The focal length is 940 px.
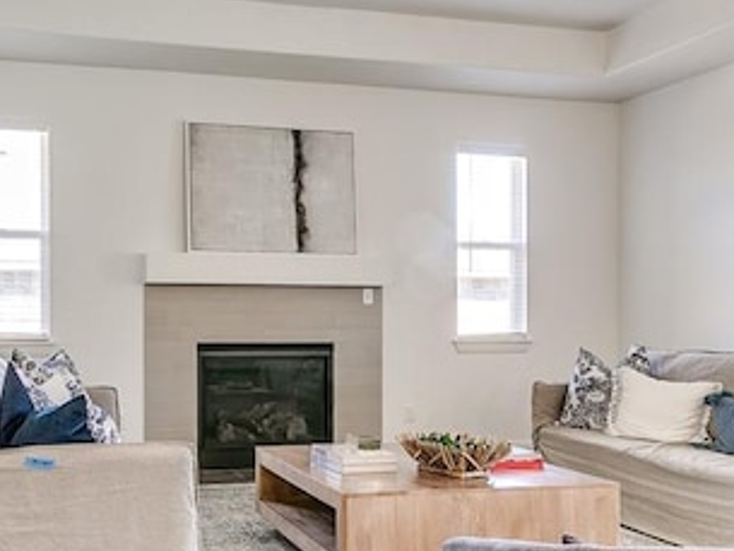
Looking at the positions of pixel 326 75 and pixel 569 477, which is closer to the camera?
pixel 569 477

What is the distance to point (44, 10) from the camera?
530 centimetres

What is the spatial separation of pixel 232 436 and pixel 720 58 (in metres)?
3.93

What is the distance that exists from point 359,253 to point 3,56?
8.53ft

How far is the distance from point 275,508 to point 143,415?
196cm

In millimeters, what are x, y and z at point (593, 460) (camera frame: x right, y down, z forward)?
(1167, 956, 4881)

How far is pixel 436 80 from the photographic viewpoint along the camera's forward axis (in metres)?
6.43

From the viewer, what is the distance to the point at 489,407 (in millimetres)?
6848

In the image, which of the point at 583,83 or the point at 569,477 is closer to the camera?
the point at 569,477

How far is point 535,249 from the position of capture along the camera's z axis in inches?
275

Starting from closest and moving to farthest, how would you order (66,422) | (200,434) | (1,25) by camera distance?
1. (66,422)
2. (1,25)
3. (200,434)

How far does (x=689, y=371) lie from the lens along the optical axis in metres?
5.08

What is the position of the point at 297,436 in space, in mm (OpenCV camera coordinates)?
(-474, 1095, 6414)

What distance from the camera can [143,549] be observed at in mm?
2608

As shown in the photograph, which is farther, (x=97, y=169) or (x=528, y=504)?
(x=97, y=169)

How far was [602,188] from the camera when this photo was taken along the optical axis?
7.16 metres

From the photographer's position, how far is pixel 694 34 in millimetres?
5456

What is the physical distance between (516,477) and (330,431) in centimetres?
286

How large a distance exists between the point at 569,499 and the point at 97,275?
142 inches

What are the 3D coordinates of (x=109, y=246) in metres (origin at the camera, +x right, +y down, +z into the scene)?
(-1.66, -0.19, 6.05)

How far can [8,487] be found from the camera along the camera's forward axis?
253cm

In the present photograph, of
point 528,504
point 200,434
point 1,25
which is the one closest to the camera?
point 528,504

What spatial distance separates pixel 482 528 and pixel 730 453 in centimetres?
157
